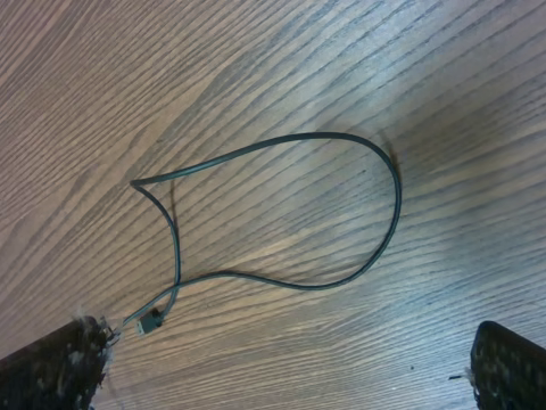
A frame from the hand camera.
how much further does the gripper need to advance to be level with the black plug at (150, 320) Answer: Roughly 0.181 m.
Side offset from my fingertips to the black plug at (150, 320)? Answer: Best guess: 0.129 m to the left.
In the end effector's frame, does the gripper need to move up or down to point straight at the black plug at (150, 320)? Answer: Move down.
